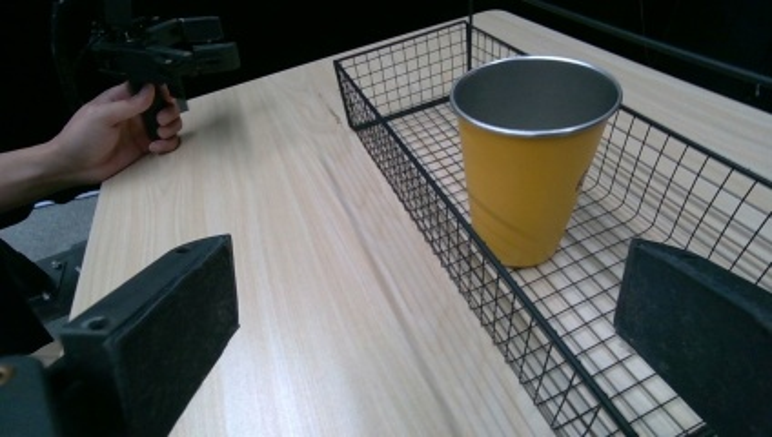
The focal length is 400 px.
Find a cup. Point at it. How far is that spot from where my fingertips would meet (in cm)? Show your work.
Where the fingertips would meet: at (416, 241), depth ≈ 11.2 cm
Cup: at (530, 150), depth ≈ 18.8 cm
Ahead = object depth - fingertip depth = 18.8 - 11.2 = 7.6 cm
Right of the fingertips ≈ 6.0 cm
Down from the fingertips ≈ -3.9 cm
Straight-line distance = √(ahead² + right² + down²) = √(7.6² + 6.0² + (-3.9)²) = 10.4 cm
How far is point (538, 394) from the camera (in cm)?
20.1
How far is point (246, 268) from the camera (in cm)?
30.5
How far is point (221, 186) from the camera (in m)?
0.388
